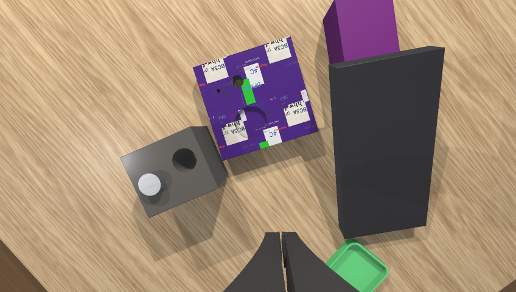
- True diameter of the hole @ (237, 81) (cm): 1.3 centimetres
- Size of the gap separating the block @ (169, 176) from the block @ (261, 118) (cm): 0.5 centimetres
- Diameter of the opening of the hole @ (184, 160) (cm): 2.3 centimetres
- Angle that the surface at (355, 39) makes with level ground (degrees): 0°
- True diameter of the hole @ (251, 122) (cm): 3.6 centimetres
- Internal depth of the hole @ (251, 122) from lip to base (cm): 0.6 centimetres
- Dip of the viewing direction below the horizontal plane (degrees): 85°
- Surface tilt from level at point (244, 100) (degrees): 0°
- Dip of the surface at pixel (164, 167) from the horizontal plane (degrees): 0°
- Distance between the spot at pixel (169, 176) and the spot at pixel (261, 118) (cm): 11.6 centimetres
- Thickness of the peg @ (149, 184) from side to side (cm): 2.1 centimetres
